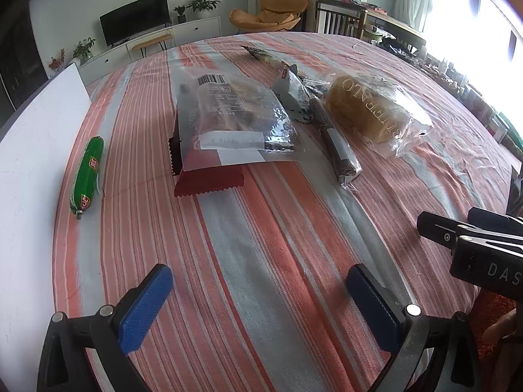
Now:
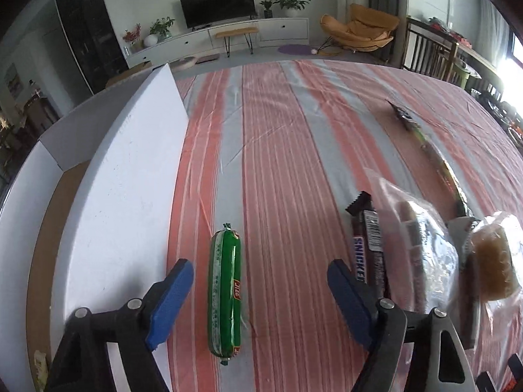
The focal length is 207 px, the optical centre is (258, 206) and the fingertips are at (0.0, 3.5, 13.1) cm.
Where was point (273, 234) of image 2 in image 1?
[127, 138]
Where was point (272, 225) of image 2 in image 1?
[127, 133]
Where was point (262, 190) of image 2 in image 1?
[126, 119]
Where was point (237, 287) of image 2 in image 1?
[93, 161]
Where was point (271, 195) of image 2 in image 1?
[131, 119]
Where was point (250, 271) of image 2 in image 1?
[108, 161]
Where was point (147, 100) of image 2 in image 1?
[54, 89]
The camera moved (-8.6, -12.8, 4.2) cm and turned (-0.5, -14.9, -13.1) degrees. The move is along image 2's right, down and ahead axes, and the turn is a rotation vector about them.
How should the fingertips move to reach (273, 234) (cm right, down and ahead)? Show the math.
In image 1: (127, 138)
Lens distortion: too large to triangulate
Depth by eye ≈ 17.2 cm
Right of the camera = (x − centre x) × depth / focal length = (273 − 258) × 17.2 / 207 = 1.2 cm
Down from the camera = (y − centre y) × depth / focal length = (234 − 206) × 17.2 / 207 = 2.3 cm
Offset = (right, down, depth) − fingertips = (1.2, 2.3, 17.2) − (0.0, 3.5, 13.1) = (1.2, -1.2, 4.1) cm
Between the fingers? no
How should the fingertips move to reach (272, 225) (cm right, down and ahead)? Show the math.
In image 1: (127, 133)
Lens distortion: too large to triangulate
Depth by eye ≈ 17.6 cm
Right of the camera = (x − centre x) × depth / focal length = (272 − 258) × 17.6 / 207 = 1.2 cm
Down from the camera = (y − centre y) × depth / focal length = (225 − 206) × 17.6 / 207 = 1.6 cm
Offset = (right, down, depth) − fingertips = (1.2, 1.6, 17.6) − (0.0, 3.5, 13.1) = (1.2, -1.9, 4.5) cm
Between the fingers? no
